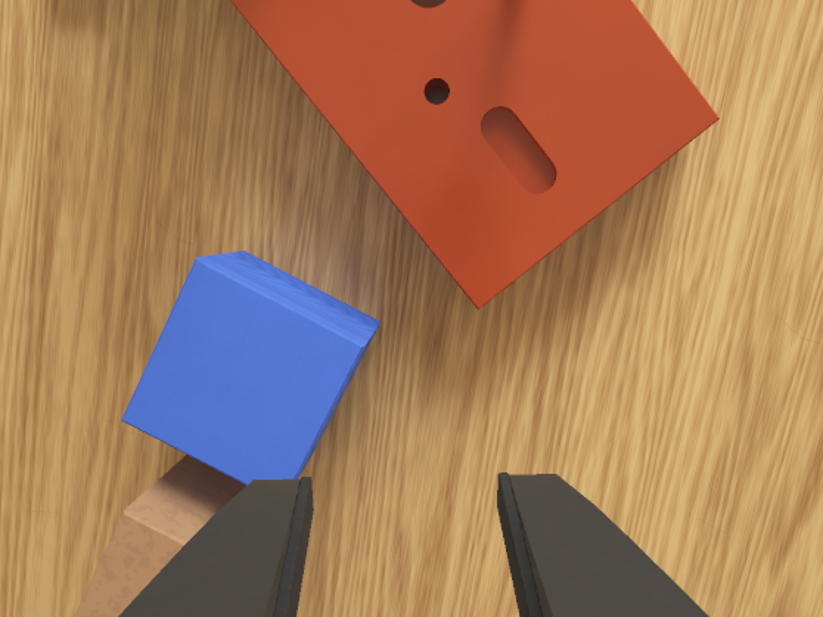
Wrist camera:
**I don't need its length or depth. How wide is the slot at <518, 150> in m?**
0.011

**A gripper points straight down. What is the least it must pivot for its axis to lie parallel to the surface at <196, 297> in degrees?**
90

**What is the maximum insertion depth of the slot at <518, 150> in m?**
0.004

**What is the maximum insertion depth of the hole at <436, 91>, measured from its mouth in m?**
0.014

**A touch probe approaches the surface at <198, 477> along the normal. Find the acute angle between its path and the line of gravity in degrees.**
90

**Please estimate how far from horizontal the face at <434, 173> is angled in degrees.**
0

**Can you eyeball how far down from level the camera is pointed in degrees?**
83

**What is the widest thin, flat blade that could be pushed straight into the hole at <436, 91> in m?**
0.008

